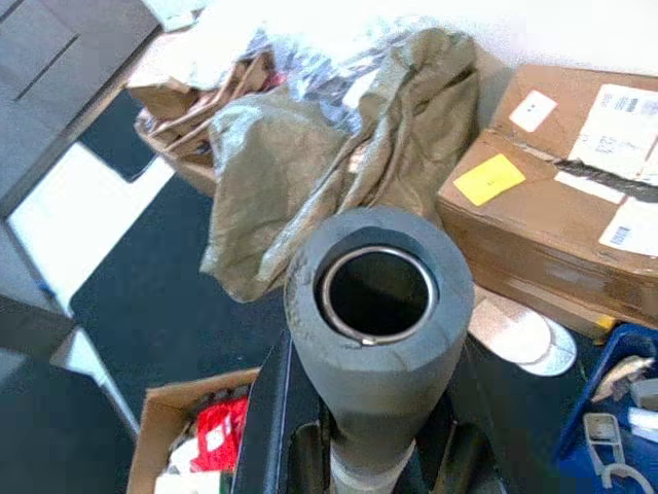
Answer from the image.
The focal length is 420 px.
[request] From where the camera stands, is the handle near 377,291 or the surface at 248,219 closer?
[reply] The handle near 377,291
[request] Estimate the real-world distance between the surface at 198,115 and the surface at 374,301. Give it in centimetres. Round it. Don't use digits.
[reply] One hundred two centimetres
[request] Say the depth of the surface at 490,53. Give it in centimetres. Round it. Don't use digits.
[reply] Seventy-eight centimetres
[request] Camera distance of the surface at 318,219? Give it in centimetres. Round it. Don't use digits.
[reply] Seventy-one centimetres
